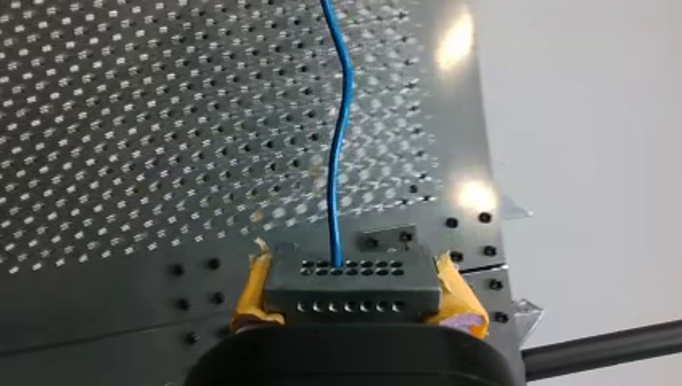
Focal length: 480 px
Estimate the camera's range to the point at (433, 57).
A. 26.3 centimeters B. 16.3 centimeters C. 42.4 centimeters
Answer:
C
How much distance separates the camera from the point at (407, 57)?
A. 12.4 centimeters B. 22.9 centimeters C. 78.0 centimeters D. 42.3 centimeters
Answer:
D
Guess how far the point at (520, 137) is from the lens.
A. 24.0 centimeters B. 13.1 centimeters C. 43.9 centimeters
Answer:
C
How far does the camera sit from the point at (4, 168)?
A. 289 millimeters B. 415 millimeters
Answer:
B
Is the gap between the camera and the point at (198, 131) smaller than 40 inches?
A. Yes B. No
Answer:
A
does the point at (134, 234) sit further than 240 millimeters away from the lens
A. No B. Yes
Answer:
B
